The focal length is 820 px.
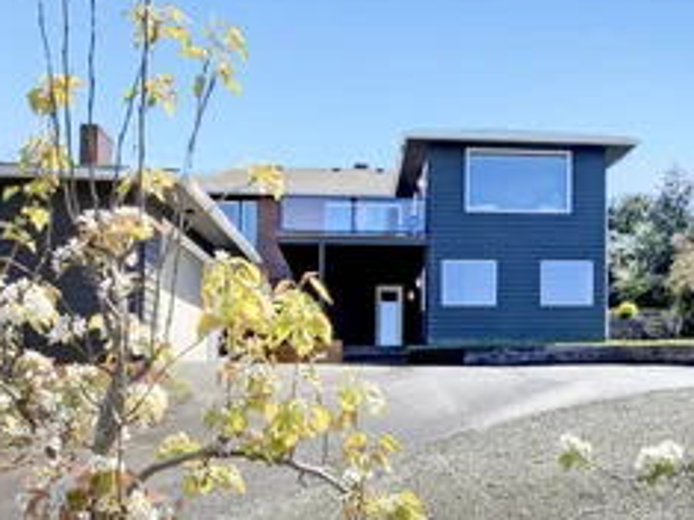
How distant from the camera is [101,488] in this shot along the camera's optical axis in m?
2.37

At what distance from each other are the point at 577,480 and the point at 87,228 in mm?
4263

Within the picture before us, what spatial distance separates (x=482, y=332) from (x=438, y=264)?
206 cm

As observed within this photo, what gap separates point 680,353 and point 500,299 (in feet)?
18.5

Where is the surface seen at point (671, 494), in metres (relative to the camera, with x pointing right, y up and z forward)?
(2.19, -1.59, 5.10)

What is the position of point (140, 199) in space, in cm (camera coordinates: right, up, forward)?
(-70, 20, 318)

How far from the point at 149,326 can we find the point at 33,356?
1.32 feet

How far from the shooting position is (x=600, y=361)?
638 inches

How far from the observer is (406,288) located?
83.6ft

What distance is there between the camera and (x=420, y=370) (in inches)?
546

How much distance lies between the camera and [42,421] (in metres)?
3.05

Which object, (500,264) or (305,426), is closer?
(305,426)

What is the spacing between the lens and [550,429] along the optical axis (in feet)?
24.3

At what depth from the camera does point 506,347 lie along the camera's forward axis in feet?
59.5

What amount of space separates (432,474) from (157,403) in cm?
395

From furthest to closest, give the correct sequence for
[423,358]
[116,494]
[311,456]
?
[423,358], [311,456], [116,494]

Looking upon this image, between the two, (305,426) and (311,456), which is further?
(311,456)

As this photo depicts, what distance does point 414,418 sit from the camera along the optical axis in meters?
9.50

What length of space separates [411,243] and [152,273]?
1901cm

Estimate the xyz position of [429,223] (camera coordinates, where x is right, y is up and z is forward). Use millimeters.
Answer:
(2217, 877, 20929)

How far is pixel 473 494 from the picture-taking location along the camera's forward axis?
589 centimetres

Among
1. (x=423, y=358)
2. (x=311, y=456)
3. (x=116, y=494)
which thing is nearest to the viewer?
(x=116, y=494)

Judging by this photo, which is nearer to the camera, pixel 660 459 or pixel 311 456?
pixel 660 459
